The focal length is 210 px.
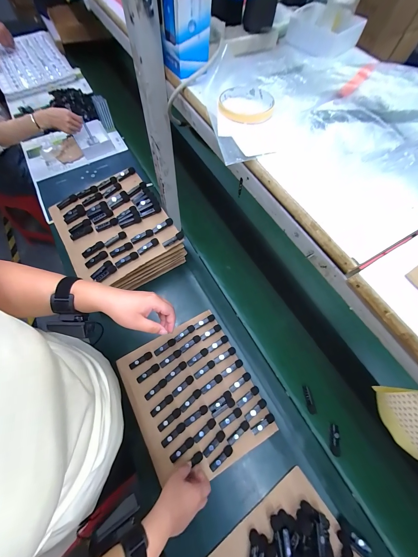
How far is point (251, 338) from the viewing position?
0.629 meters

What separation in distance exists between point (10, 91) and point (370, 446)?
2098 mm

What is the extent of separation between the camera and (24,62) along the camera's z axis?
1.193 m

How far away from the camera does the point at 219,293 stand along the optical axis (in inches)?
27.18

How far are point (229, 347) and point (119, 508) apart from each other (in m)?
0.374

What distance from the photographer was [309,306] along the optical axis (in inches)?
27.83

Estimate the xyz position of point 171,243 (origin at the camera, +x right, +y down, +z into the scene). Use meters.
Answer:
(-0.106, -0.099, 0.605)

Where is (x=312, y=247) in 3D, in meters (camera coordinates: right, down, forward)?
(0.125, -0.038, 0.259)

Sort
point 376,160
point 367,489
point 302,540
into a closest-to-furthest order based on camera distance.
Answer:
point 376,160 → point 302,540 → point 367,489

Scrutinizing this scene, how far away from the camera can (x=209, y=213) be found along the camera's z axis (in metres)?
0.924

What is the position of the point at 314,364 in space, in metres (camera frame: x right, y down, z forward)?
(0.348, 0.285, 0.708)

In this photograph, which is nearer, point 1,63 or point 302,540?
point 302,540

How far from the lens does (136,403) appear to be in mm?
547

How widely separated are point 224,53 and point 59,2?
1.639 metres

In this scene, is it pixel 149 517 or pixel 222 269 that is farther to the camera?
pixel 222 269

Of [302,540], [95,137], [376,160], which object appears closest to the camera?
[376,160]

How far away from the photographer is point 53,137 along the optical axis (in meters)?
0.995

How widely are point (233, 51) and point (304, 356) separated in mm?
800

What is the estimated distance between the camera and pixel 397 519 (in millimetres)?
469

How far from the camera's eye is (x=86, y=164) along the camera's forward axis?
91.7cm

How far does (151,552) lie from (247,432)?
27.0cm

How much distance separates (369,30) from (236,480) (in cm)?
236.7

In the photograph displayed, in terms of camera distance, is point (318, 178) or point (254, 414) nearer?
point (318, 178)
